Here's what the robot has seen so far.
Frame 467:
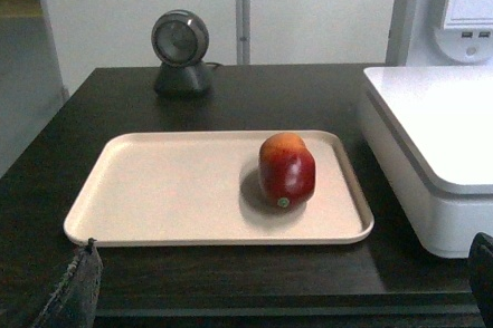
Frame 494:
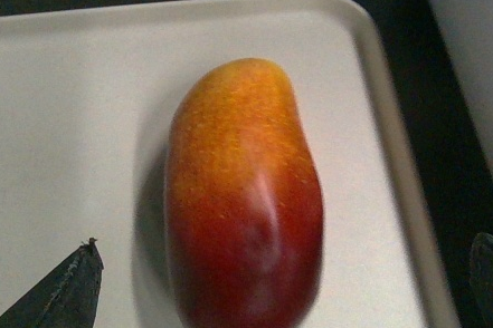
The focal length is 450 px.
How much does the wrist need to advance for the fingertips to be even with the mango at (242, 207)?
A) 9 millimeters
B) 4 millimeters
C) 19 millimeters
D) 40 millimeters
D)
